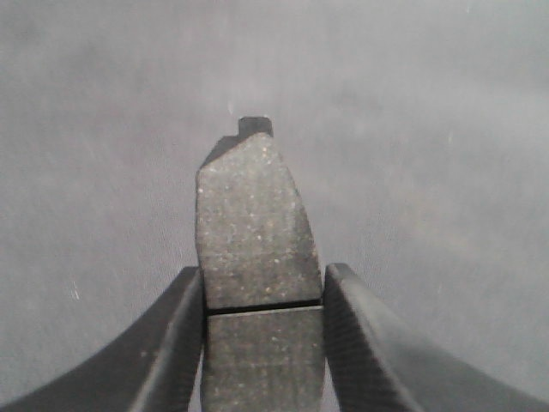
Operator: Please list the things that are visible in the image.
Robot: A speckled grey object with a dark tip and a dark line across it, two dark gripper fingers and a plain grey surface are visible.
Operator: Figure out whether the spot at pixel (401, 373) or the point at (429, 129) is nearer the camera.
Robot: spot at pixel (401, 373)
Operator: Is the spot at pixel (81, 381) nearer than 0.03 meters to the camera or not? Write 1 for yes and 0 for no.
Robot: 0
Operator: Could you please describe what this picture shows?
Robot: The picture shows two dark gripper fingers on either side of an elongated, speckled grey object with a dark tip, set against a plain grey surface.
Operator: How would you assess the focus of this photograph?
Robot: The image is somewhat soft, and the background surface is blurred.
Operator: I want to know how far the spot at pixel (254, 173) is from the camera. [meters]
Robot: 0.125
